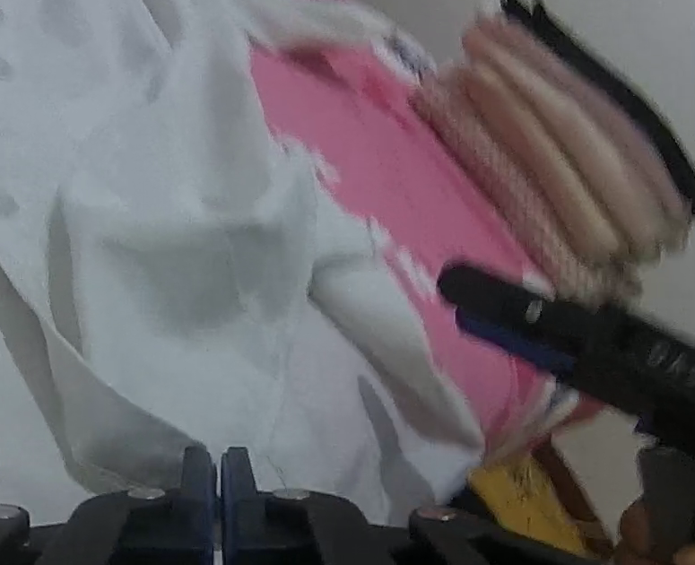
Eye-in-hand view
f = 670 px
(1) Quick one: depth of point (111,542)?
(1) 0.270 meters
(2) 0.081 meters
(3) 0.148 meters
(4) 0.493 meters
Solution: 2
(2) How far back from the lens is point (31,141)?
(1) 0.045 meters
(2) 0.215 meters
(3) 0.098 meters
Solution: 2
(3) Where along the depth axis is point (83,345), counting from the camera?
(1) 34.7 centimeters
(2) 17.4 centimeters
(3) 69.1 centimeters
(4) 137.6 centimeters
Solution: 2
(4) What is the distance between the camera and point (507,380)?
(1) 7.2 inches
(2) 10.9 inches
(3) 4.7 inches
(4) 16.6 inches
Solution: 4
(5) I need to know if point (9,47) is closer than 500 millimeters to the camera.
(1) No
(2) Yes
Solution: 2
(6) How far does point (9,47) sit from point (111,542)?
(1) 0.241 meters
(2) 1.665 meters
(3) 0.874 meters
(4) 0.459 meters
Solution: 1
